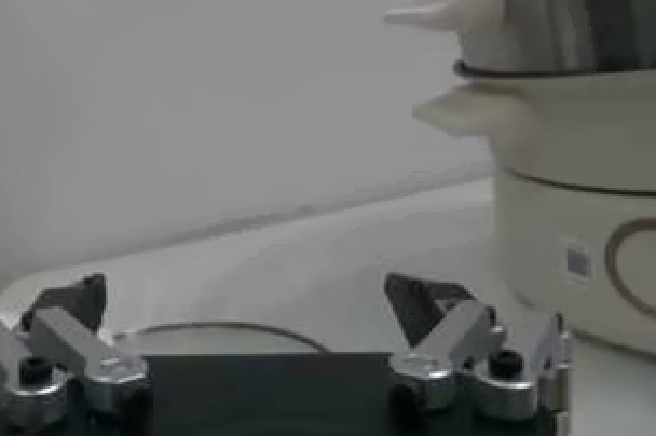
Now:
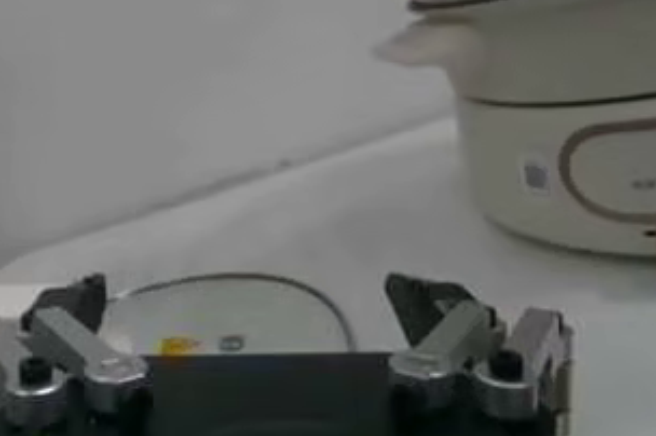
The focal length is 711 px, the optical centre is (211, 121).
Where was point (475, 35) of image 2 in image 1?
[525, 110]
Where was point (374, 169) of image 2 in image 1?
[399, 228]
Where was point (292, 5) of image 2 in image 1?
[329, 52]
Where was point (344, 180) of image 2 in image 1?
[367, 236]
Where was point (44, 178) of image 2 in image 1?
[62, 202]
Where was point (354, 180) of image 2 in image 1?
[378, 238]
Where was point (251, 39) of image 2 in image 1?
[284, 83]
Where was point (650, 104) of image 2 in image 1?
out of view
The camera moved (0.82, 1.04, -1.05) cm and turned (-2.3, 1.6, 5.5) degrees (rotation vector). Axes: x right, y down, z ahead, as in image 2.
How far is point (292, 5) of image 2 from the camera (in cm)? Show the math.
In image 1: (329, 52)
Lens distortion: small
Corrected for the turn = (329, 52) rotated by (2.3, -1.6, -5.5) degrees = (301, 13)
Parallax in x = 301 - 292 = 9 px, too small to triangulate
Depth by eye: about 73.0 cm
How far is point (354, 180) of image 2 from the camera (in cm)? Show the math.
In image 1: (378, 238)
Lens distortion: small
Corrected for the turn = (378, 238) rotated by (2.3, -1.6, -5.5) degrees = (365, 193)
Parallax in y = 193 - 180 = 13 px
Pixels from centre = 193 - 121 = 72 px
Depth = (focal length * move down - pixels from centre * move ahead) / parallax = (711 * 1.04 - 72 * (-1.05)) / 13 = (739.44 - (-75.6)) / 13 = 815.04 / 13 = 62.7 cm
